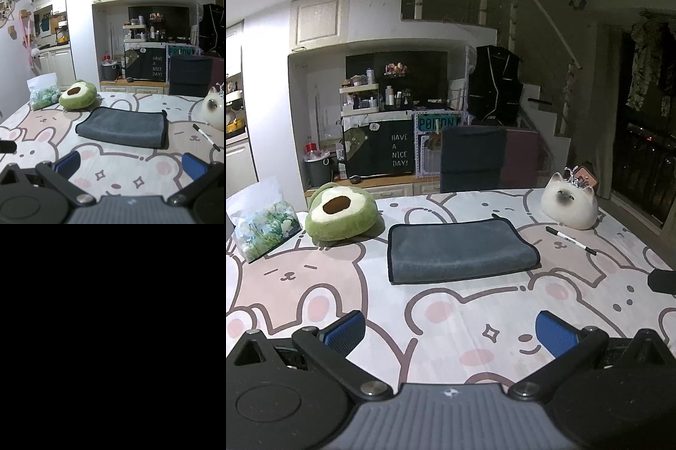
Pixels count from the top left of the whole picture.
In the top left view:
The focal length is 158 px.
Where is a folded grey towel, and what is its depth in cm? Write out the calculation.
Pixel: (123, 126)
Edge pixels: (76, 124), (168, 130)
Size in pixels = sqrt((168 - 76)^2 + (130 - 124)^2) = 92 px
Actual size: about 31.1 cm
Depth = focal length * actual size / size in pixels = 158 * 31.1 / 92 = 53.4 cm
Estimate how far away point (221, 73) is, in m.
1.676
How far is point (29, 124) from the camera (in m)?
0.600
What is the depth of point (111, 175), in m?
0.385
